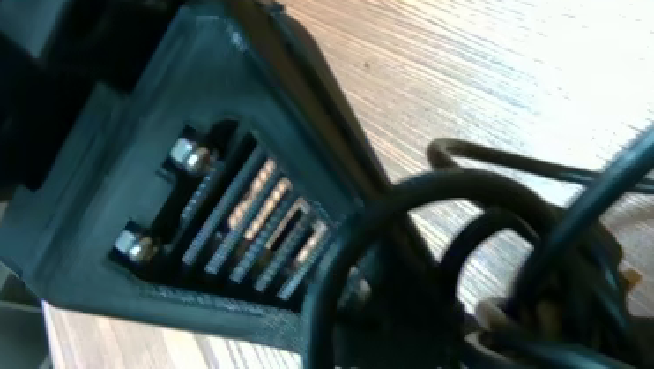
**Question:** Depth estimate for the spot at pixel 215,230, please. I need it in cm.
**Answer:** 10.8 centimetres

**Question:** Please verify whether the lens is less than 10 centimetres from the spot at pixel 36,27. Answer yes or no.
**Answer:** yes

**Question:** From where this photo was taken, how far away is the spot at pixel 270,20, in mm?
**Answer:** 111 millimetres

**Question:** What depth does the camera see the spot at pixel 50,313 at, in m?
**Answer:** 0.586 metres

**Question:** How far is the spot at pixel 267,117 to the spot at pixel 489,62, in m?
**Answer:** 0.201 metres

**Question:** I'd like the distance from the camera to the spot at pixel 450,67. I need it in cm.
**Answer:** 29.0 centimetres

